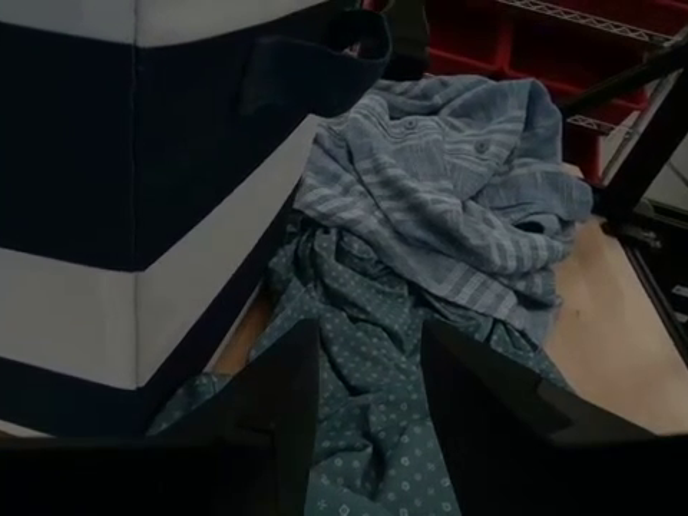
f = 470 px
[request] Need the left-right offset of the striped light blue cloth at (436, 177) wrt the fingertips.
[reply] right by 3.1 in
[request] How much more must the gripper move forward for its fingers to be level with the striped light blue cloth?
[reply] 11.9 in
